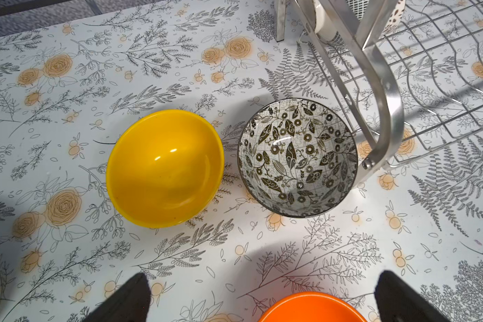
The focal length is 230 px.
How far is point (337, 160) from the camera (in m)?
0.26
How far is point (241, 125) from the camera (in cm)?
30.6
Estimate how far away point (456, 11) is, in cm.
38.0
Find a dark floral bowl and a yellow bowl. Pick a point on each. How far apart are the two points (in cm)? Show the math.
Dark floral bowl: at (297, 146), depth ≈ 28.2 cm
Yellow bowl: at (165, 166), depth ≈ 26.7 cm
Offset across the image ≈ 15.4 cm
Depth offset = 28.2 - 26.7 = 1.5 cm
Distance = √(offset across the image² + depth offset²) = √(15.4² + 1.5²) = 15.5 cm
